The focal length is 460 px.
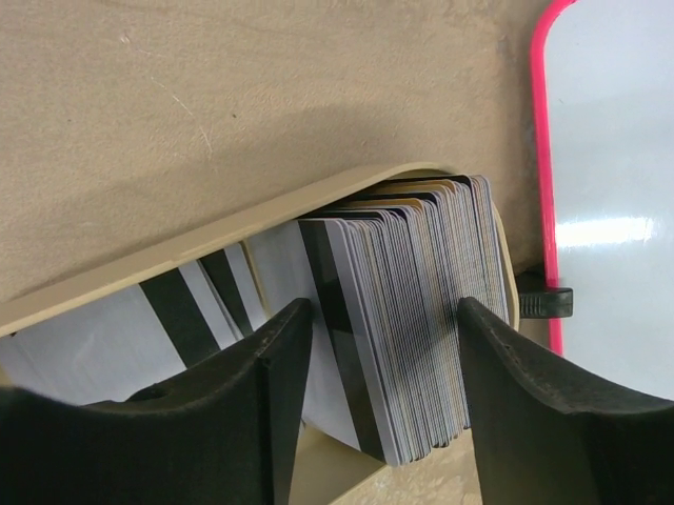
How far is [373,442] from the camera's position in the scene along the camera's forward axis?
142 mm

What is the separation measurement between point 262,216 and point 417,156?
0.086m

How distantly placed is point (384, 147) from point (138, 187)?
0.308ft

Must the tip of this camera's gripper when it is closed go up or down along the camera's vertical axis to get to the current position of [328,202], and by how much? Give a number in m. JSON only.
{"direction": "up", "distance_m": 0.033}

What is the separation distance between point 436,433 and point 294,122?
0.400 feet

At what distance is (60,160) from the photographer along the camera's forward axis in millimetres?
150

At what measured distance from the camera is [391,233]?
132 millimetres

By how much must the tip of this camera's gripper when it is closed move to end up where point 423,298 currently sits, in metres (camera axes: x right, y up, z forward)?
(0.011, 0.004, -0.010)

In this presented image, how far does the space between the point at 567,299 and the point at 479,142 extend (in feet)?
0.271

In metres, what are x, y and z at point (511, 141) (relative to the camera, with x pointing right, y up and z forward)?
(0.085, 0.054, 0.216)

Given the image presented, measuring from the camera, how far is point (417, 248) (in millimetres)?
136

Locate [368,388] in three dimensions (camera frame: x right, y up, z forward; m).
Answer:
(0.010, -0.041, 0.138)

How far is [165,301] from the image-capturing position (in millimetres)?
162

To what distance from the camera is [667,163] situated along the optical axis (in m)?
0.185

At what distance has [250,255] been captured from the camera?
6.77 inches

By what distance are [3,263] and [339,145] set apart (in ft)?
0.382

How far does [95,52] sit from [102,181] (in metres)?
0.039

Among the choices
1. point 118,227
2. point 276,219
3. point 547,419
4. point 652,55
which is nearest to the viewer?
point 547,419

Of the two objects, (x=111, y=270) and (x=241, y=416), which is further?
(x=111, y=270)

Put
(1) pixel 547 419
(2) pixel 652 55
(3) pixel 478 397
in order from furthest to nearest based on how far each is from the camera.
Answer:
(2) pixel 652 55
(3) pixel 478 397
(1) pixel 547 419

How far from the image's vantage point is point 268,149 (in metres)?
0.173

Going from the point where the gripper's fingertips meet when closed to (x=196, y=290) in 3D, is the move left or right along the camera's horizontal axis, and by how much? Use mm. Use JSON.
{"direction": "left", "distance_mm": 64}

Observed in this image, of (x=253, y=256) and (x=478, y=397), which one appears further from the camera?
(x=253, y=256)

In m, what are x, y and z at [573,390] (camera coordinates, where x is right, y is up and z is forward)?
(0.039, -0.023, 0.070)

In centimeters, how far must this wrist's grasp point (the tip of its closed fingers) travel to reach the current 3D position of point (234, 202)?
6.7

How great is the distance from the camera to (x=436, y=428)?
0.145 m

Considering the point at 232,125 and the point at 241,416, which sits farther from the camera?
the point at 232,125
